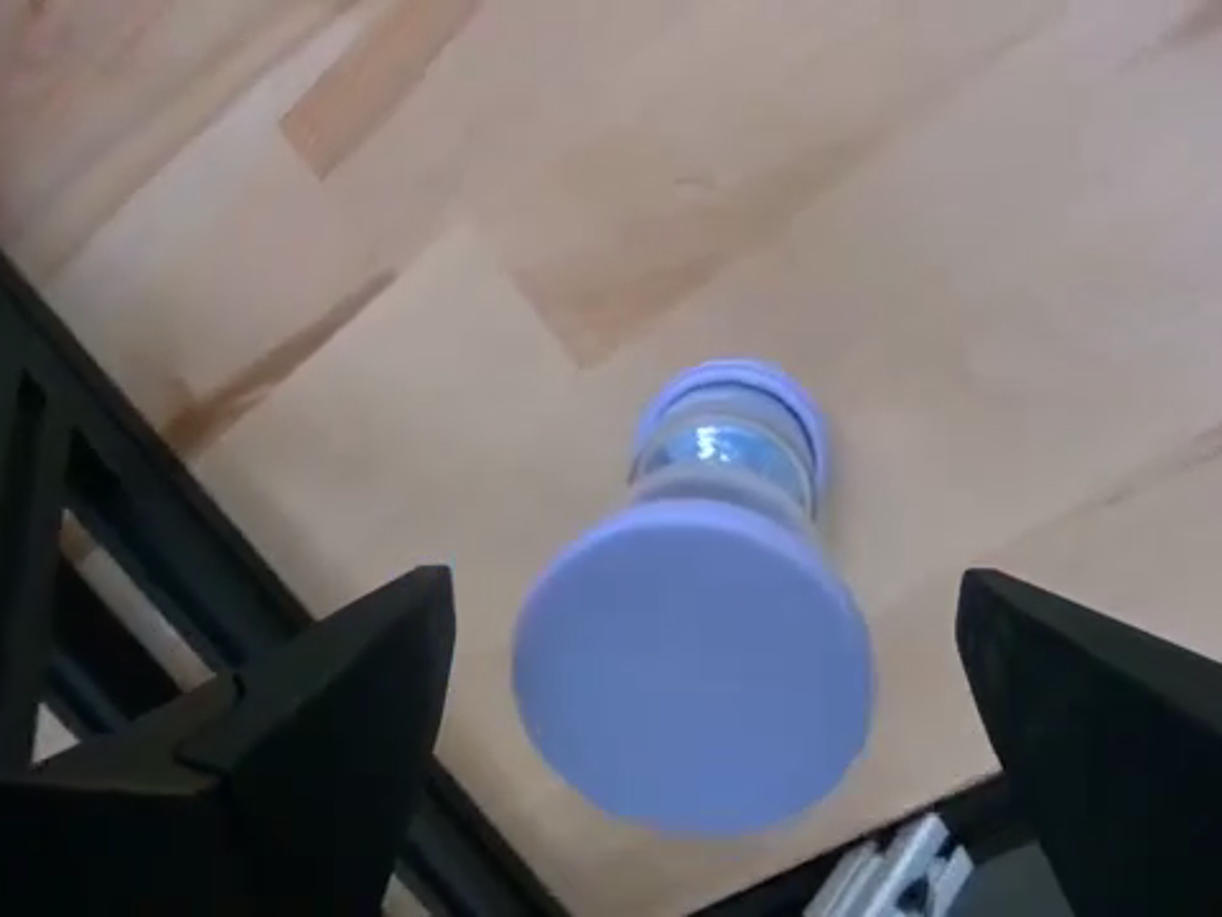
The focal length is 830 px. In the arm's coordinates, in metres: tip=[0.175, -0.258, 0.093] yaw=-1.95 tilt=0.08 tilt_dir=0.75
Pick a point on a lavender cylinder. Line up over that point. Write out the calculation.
Lavender cylinder: pixel (701, 625)
Spot straight below the gripper: (700, 609)
Error right in the picture ~ 0.000 m
Error up in the picture ~ 0.004 m
Picture right, in the arm's axes = (cos(yaw), sin(yaw)) = (cos(-1.95), sin(-1.95)) = (-0.370, -0.929)
Picture up, in the arm's axes = (-sin(yaw), cos(yaw)) = (0.929, -0.370)
Move = error right * picture right + error up * picture up = 0.000 * (-0.370, -0.929) + 0.004 * (0.929, -0.370) = (0.004, -0.001) m
Target = tip + move = (0.175, -0.258) + (0.004, -0.001) = (0.179, -0.259) m
Distance to move = sqrt(0.004**2 + (-0.001)**2) = 0.004 m
Lined up before moving (within 0.02 m)? 0.004 < 0.02, so yes
